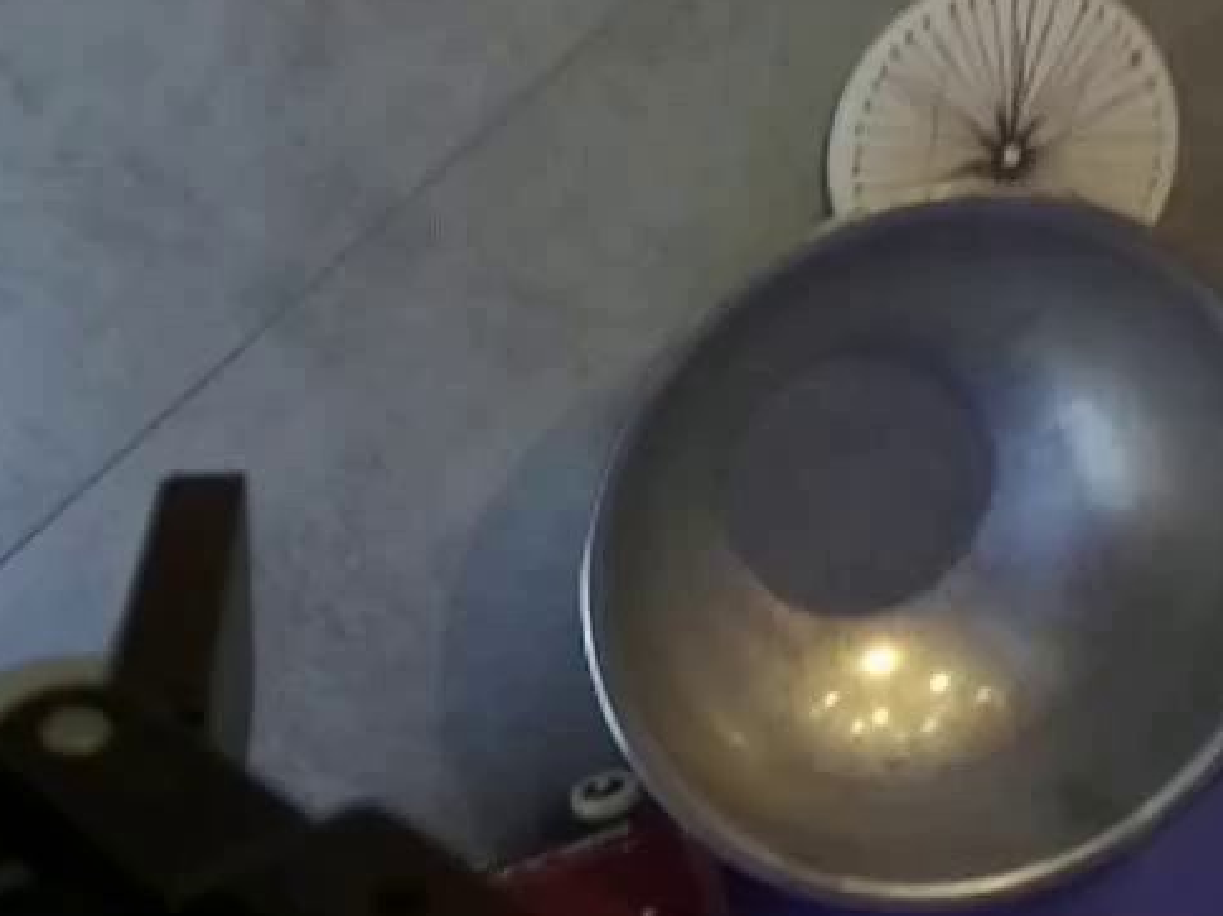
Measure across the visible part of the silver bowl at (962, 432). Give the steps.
True size ≈ 18.8 cm
Edge pixels: (854, 899), (1019, 199)
Size in the image = √((1019 − 854)² + (899 − 199)²) = 719 px
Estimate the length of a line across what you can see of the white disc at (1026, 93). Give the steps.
True size ≈ 9.5 cm
Edge pixels: (846, 90), (1174, 96)
Size in the image = √((1174 − 846)² + (96 − 90)²) = 328 px
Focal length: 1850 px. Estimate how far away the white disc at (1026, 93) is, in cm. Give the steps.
Distance = focal length × true size ÷ size in the image = 1850 × 9.5 ÷ 328 = 53.6 cm
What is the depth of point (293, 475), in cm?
51.5
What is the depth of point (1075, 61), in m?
0.517
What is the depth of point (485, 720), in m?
0.542
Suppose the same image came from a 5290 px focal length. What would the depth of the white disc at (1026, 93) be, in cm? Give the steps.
Distance = focal length × true size ÷ size in the image = 5290 × 9.5 ÷ 328 = 153.2 cm
